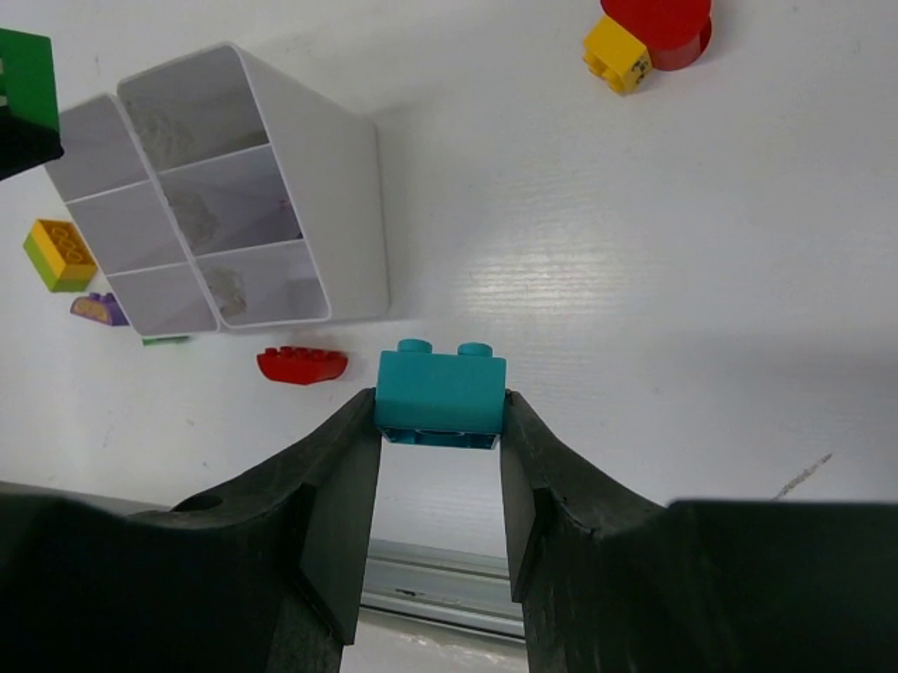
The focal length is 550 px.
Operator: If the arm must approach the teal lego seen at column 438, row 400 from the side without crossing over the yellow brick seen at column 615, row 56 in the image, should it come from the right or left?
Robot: left
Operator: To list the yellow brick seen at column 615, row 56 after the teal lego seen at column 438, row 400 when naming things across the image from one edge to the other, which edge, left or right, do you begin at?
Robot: left
